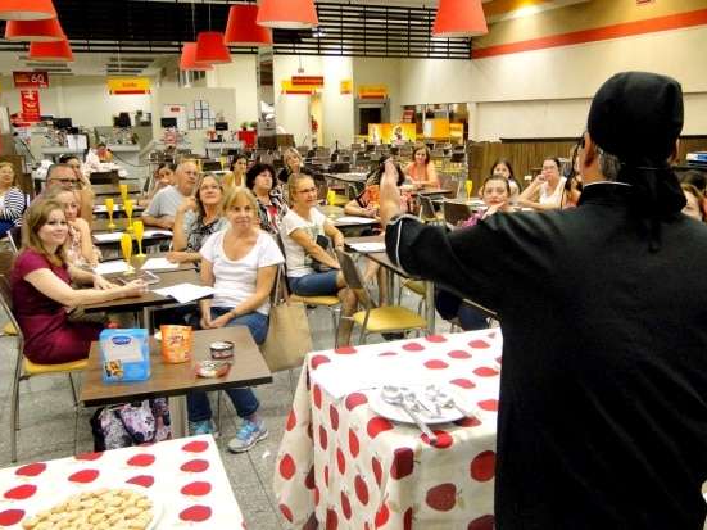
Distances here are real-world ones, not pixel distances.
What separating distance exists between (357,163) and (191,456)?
11.1 metres

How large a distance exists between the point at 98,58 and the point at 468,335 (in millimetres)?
20843

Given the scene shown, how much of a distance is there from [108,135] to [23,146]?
7433 millimetres

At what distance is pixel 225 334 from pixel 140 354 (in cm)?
47

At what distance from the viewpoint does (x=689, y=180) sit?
178 inches

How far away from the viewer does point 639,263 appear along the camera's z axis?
1106 millimetres

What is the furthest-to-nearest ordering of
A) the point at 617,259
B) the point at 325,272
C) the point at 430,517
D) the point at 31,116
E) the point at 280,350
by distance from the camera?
the point at 31,116, the point at 325,272, the point at 280,350, the point at 430,517, the point at 617,259

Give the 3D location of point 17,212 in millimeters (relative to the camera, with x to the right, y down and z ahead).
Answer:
(-3129, -490, 6179)

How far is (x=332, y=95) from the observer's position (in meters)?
19.8

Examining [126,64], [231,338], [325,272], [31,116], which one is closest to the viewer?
[231,338]

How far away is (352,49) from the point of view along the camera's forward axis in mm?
13855

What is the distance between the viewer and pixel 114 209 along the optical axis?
595 centimetres

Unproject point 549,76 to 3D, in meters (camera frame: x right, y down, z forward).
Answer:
(4.02, -3.86, 13.36)

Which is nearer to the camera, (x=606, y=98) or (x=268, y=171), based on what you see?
(x=606, y=98)

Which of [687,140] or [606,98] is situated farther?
[687,140]

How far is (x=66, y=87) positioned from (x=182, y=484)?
2882 centimetres

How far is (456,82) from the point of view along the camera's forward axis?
16513mm

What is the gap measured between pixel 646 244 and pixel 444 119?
55.1 ft

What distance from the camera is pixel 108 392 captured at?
208 cm

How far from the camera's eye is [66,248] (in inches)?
136

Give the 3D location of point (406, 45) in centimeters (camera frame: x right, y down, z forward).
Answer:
(114, -476, 1423)

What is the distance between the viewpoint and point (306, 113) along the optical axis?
2085cm

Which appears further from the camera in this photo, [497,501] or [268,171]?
[268,171]
